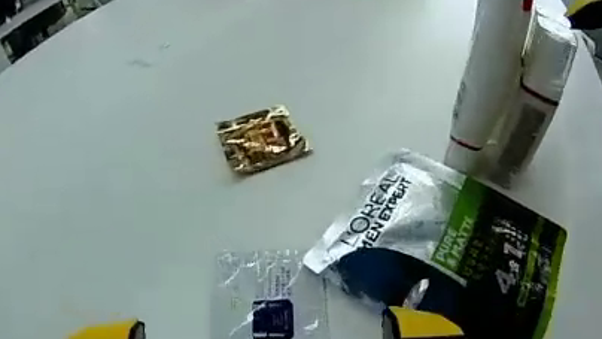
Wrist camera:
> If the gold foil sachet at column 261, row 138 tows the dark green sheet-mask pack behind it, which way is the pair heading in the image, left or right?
left
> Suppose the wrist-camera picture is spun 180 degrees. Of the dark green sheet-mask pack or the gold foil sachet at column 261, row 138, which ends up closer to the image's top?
the dark green sheet-mask pack
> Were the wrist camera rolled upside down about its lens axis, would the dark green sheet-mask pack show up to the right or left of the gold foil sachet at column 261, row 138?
left
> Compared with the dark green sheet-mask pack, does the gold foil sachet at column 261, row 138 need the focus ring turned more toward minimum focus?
no
